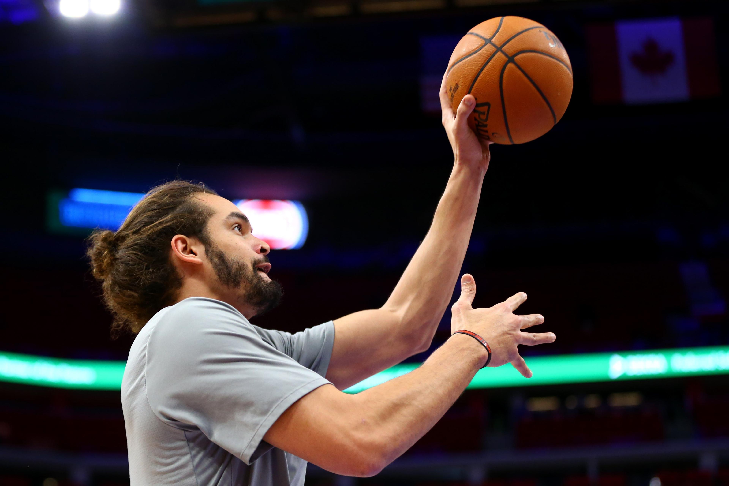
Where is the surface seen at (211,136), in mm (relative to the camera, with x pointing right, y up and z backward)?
(-2964, 2055, -12609)

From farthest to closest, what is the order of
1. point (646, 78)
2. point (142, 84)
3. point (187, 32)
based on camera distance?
point (142, 84) → point (646, 78) → point (187, 32)

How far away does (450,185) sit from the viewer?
2.14m

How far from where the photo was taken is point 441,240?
2109 millimetres

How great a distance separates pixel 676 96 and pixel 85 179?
10.2 meters

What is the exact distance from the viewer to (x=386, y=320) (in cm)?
211

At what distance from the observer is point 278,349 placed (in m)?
1.91

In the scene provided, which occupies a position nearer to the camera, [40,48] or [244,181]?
[40,48]

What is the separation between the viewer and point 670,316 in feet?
42.5

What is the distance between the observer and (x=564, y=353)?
12148 mm

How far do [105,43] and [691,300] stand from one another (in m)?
11.9

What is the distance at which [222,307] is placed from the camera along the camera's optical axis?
1.55 m

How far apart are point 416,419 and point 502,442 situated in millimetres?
11332

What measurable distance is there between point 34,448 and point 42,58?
6805 mm

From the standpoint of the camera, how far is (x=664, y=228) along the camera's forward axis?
13727mm

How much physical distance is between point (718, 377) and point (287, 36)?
9661mm

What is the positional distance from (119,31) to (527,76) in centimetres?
920

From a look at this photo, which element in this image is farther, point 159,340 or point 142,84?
point 142,84

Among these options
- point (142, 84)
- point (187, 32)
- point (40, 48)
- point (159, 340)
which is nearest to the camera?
point (159, 340)

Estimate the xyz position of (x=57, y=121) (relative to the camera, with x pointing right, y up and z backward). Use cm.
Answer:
(-564, 224, -1202)

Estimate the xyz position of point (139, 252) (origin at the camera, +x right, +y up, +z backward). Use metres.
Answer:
(-0.63, -0.03, -1.83)

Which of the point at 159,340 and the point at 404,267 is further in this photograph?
the point at 404,267

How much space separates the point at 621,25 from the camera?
7859mm
